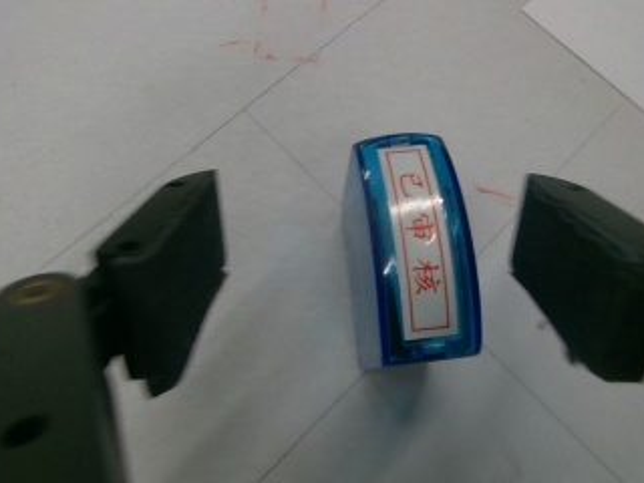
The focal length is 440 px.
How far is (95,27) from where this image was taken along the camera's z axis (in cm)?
16.0

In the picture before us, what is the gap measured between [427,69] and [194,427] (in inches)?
5.43

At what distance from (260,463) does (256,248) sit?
0.061 meters

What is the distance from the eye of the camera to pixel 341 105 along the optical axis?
5.88 inches

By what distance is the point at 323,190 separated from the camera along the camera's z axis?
14.1cm

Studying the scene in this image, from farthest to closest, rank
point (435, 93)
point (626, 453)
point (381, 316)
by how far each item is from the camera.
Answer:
1. point (435, 93)
2. point (626, 453)
3. point (381, 316)

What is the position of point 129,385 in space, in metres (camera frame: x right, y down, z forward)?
(-0.054, 0.041, 0.125)

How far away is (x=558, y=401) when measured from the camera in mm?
122

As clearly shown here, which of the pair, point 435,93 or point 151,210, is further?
point 435,93

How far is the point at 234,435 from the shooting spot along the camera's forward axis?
0.121m

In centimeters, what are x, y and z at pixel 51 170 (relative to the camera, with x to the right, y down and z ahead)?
(-8.8, -2.3, 14.5)

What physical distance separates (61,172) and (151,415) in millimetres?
83

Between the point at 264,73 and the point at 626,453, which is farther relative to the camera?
the point at 264,73

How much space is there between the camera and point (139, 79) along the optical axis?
15.4 centimetres

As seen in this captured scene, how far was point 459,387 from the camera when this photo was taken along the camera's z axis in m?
0.123

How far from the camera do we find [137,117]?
150 mm

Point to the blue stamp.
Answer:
[413, 258]

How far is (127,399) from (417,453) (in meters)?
0.082
